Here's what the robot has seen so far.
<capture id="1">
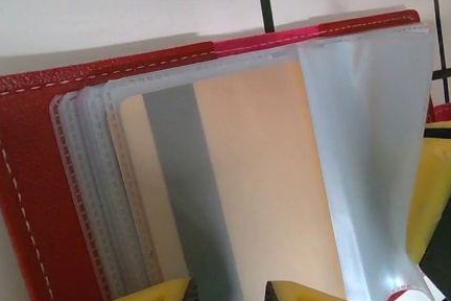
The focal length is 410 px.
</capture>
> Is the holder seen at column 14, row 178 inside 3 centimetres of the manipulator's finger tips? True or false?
false
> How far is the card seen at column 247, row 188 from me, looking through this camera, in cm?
10.4
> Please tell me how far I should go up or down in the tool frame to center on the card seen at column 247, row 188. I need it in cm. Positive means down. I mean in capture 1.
-1.7
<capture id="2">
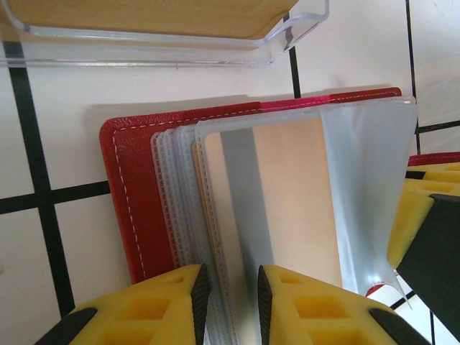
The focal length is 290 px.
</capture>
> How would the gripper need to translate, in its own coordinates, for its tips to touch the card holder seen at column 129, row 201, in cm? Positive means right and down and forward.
[-3.1, -2.8, 0.2]
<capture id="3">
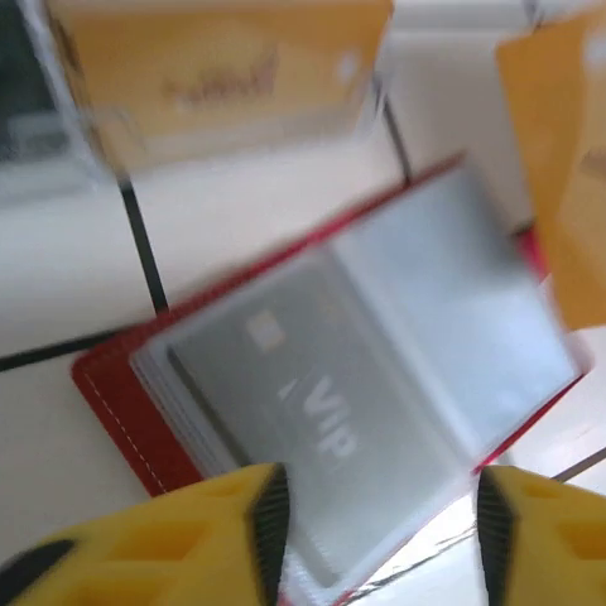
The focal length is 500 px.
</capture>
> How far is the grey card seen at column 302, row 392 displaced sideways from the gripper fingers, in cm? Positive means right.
-2.4
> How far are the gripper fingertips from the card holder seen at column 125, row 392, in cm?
8.2
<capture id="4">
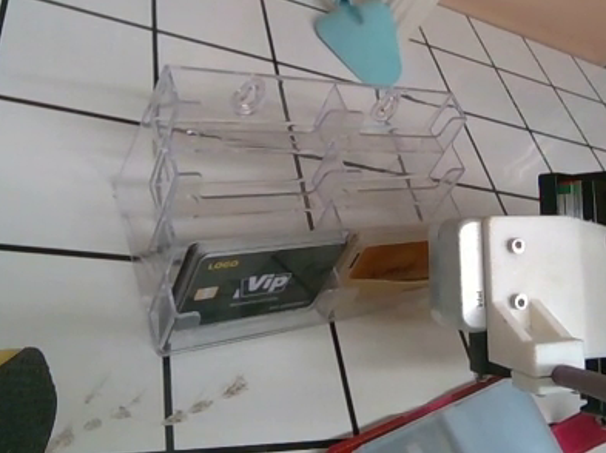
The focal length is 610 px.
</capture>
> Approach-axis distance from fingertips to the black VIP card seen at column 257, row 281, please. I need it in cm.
18.0
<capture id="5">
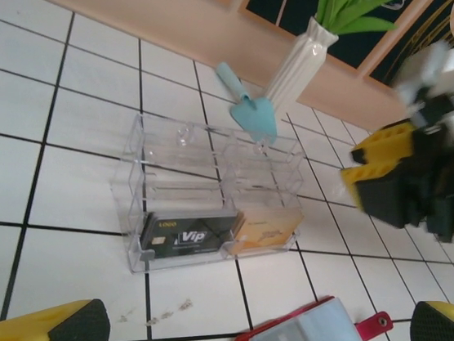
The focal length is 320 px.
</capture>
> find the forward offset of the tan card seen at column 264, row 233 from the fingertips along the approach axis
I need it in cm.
23.7
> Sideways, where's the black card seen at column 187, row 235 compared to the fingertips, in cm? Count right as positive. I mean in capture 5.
-6.6
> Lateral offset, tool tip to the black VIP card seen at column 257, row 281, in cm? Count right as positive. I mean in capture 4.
-4.4
